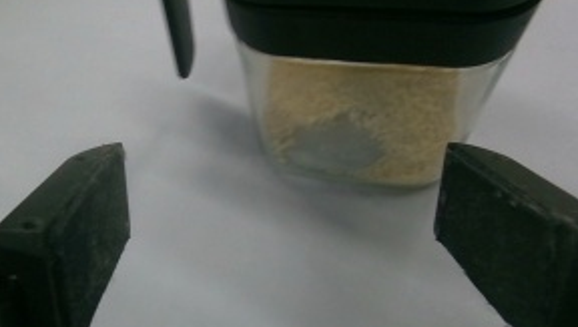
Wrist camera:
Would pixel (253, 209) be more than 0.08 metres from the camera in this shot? yes
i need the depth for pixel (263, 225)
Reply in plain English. Roughly 0.158 metres.
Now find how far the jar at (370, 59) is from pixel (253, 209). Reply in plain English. Looks like 0.077 metres.
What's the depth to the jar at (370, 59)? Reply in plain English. Close to 0.106 metres.
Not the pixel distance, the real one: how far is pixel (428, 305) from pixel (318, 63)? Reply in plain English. I'd say 0.084 metres.
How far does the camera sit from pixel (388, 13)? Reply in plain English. I'd estimate 0.095 metres.
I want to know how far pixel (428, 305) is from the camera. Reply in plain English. Estimated at 0.141 metres.
